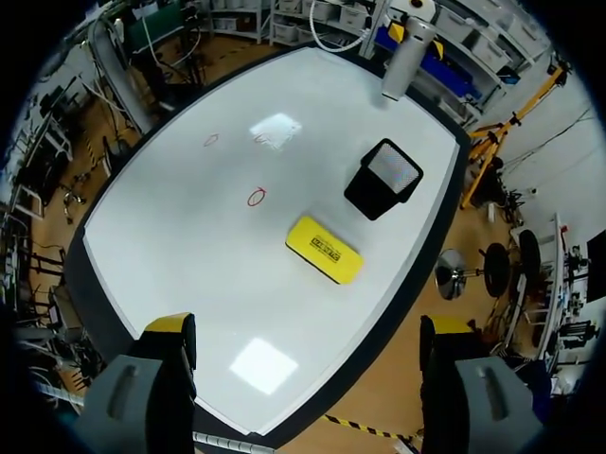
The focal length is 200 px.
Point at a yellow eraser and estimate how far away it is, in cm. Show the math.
Location: (310, 240)
Opposite edges: (294, 228), (355, 275)
Span in pixels = √((355 − 294)² + (275 − 228)²) = 77 px
Actual span ≈ 11.0 cm
Depth = focal length × actual span ÷ span in pixels = 200 × 11.0 ÷ 77 = 28.6 cm
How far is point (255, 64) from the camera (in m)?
0.408
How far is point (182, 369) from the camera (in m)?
0.050
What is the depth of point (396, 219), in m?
0.332
